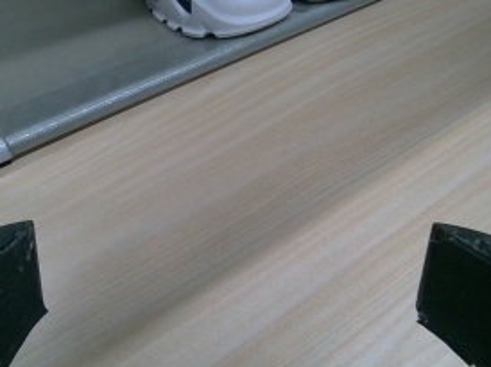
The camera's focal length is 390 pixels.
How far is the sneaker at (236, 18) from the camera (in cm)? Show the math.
True span ≈ 7.6 cm
Edge pixels: (158, 18), (282, 18)
Span in pixels = 282 − 158 = 124 px
Depth = focal length × true span / span in pixels = 390 × 7.6 / 124 = 23.9 cm
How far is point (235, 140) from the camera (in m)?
0.203
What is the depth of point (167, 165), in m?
0.191
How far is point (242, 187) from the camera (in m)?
0.188
